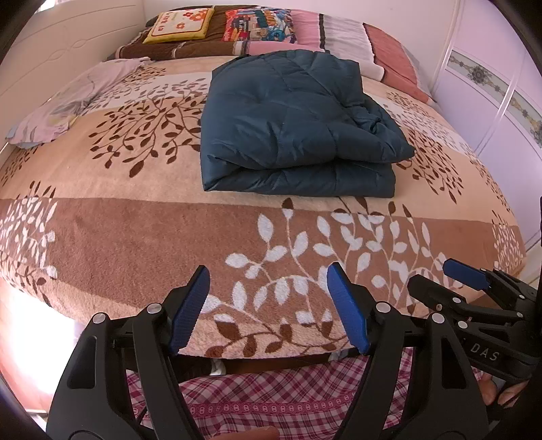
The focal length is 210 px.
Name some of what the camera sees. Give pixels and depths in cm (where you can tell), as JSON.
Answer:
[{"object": "pale lilac garment", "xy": [64, 105]}, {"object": "dark blue quilted jacket", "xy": [294, 132], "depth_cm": 19.4}]

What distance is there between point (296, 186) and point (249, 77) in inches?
6.56

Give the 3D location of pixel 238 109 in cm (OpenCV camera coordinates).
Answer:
(-3.2, -11.7, 20.4)

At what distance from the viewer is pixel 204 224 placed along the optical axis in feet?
0.76

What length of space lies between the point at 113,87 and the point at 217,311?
85.2 cm

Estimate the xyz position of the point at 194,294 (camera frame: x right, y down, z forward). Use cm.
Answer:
(-3.5, 3.8, 9.1)

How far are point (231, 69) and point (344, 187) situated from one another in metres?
0.27

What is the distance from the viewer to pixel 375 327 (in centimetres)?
6.3

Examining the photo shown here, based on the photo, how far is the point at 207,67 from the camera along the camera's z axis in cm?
58.7

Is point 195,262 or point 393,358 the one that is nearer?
point 393,358

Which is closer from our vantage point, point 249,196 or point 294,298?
point 294,298

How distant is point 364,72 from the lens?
792 mm

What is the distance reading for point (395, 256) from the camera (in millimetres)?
235

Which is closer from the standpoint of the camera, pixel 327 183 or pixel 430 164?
pixel 327 183

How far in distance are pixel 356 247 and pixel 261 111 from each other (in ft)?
0.63

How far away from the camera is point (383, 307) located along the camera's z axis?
70 mm

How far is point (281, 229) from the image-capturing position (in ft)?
0.78

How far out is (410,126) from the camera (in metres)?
0.50
